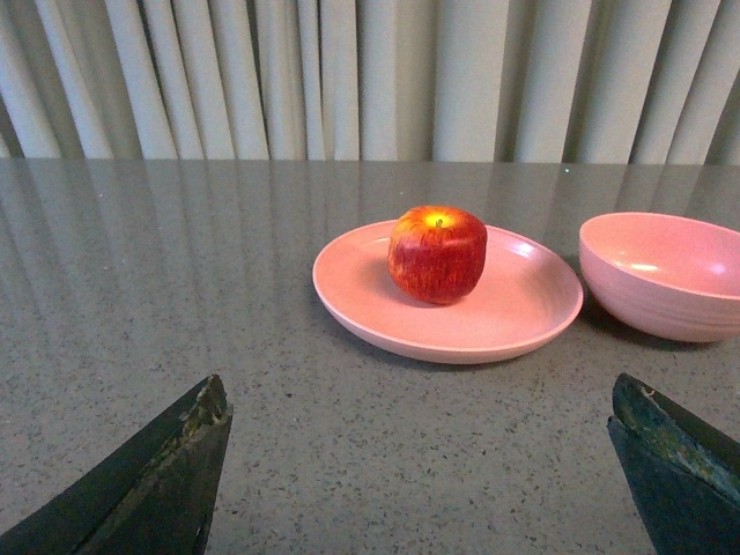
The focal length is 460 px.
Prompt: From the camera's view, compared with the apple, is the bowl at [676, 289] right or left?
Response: Right

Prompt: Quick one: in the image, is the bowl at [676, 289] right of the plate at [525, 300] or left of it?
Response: Right

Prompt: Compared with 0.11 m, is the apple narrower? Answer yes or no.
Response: Yes

